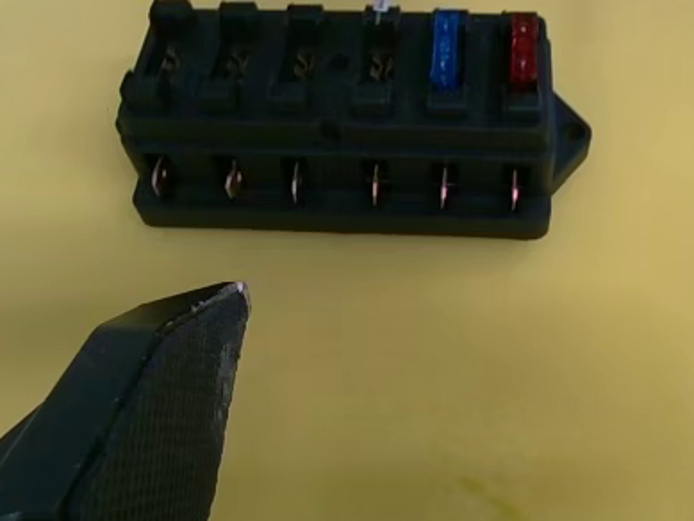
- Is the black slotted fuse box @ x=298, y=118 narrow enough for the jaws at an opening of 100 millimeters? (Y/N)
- Y
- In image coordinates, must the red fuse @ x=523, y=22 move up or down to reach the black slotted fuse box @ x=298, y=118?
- down
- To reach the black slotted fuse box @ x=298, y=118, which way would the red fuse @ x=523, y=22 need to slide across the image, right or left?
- left
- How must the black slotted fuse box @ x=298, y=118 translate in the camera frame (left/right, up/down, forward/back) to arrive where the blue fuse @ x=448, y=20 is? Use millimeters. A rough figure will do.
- right 30 millimeters / up 22 millimeters / forward 6 millimeters
